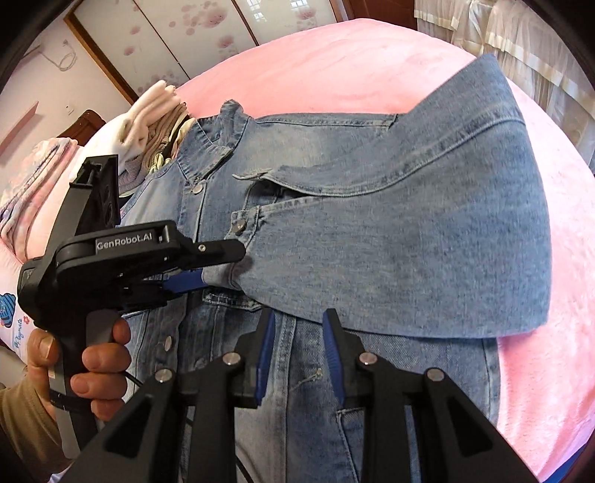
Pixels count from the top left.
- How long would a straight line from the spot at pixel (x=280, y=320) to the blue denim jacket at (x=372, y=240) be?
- 90 mm
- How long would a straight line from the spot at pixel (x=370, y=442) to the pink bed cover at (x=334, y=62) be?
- 589 mm
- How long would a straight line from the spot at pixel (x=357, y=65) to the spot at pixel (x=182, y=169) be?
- 396 mm
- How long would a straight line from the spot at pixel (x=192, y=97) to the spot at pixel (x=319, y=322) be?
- 931 mm
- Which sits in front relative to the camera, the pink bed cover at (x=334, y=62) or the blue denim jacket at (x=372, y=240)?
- the blue denim jacket
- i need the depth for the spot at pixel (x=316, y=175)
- 210 mm
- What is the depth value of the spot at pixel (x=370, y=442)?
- 43 mm
